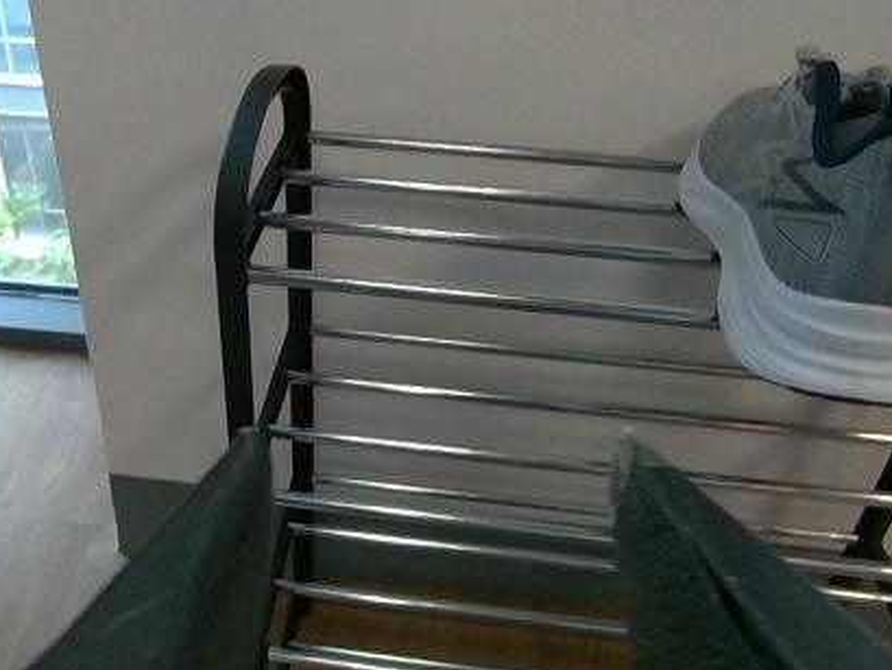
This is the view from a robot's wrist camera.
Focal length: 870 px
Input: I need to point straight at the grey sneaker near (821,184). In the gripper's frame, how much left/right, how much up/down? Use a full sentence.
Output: The sideways and vertical offset from the gripper's axis to the grey sneaker near (821,184) is 17.5 centimetres to the right and 7.1 centimetres down.
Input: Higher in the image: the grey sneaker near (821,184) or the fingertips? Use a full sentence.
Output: The grey sneaker near (821,184) is higher in the image.
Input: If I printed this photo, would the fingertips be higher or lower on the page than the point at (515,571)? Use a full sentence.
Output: In the photo, the fingertips appear higher than the point at (515,571).
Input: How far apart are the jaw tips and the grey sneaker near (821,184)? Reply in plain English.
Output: Straight-line range from the fingertips to the grey sneaker near (821,184): 30.3 centimetres.
